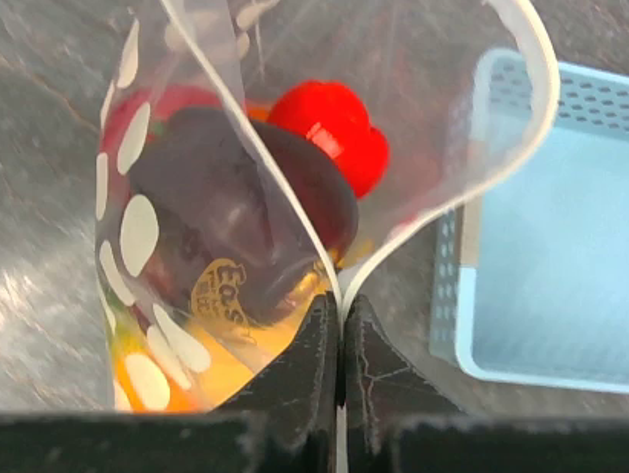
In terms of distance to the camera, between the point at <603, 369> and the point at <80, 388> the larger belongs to the point at <603, 369>.
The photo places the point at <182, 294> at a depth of 17.8cm.
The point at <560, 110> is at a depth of 43.8cm.
